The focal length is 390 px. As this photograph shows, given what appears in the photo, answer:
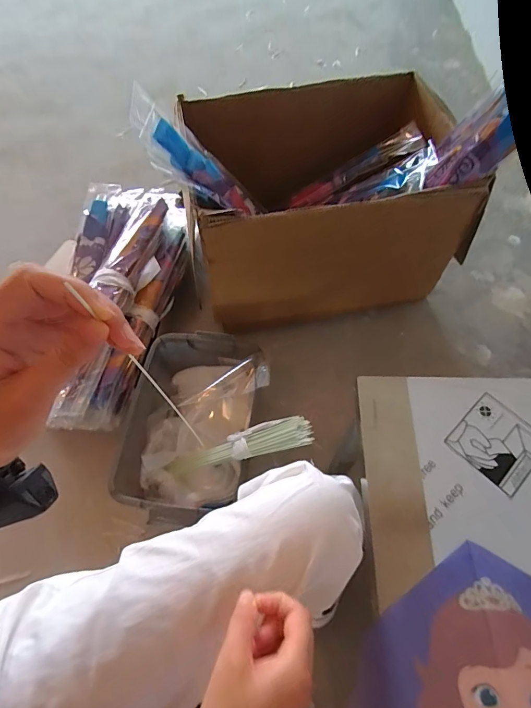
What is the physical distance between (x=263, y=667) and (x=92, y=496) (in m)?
0.928

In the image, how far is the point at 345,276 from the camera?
919 mm

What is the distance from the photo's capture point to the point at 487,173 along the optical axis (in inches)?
30.05

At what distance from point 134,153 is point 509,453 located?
162.5 centimetres

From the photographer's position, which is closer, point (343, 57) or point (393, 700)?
point (393, 700)

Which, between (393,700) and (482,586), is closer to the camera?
(393,700)

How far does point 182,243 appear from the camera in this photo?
1.073 meters

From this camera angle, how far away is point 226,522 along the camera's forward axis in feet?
1.181

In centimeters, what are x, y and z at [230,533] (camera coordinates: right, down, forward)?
(-3.1, 16.3, 34.9)

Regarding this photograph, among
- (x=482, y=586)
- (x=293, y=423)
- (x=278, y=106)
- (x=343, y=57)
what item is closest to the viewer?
(x=482, y=586)

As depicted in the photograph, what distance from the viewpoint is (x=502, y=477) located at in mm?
444

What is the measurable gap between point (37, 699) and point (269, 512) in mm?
218

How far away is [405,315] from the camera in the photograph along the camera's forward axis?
1066mm

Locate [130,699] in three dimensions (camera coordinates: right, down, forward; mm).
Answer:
(-105, 268, 298)

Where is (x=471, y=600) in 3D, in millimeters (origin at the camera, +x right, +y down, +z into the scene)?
(208, 249, 388)

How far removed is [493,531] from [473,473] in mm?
62

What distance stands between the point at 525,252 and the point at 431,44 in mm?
1195

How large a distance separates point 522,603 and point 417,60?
6.860 feet

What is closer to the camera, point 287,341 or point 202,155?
point 202,155

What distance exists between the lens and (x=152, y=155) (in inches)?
26.89

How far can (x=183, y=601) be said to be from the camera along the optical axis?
31.8 cm

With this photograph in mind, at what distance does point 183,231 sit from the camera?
43.71 inches

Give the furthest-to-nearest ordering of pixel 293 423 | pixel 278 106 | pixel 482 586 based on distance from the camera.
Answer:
pixel 278 106 → pixel 293 423 → pixel 482 586
